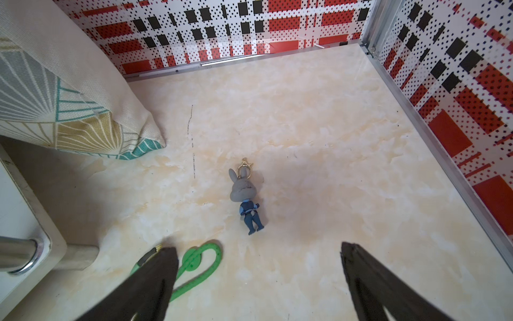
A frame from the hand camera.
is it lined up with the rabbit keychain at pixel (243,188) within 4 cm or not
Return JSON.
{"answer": false}
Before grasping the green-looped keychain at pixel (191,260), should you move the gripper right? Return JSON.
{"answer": false}
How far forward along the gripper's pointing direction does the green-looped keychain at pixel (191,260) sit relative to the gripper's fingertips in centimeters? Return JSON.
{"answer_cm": 7.9}
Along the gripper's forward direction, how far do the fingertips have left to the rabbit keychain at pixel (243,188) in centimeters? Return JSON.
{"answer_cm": 12.4}
